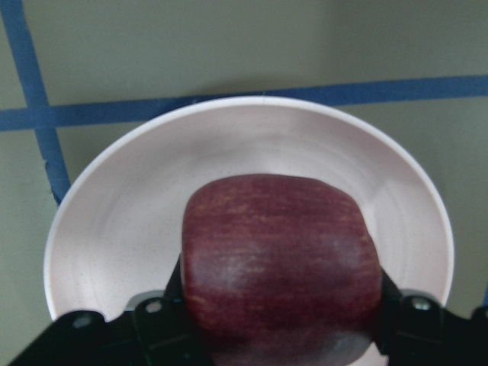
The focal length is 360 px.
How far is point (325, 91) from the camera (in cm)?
16.6
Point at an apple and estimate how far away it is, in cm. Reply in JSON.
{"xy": [282, 270], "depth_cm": 10.5}
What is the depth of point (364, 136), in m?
0.148
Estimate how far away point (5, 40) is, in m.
0.150
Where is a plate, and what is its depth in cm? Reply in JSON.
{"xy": [112, 248], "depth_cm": 18.4}
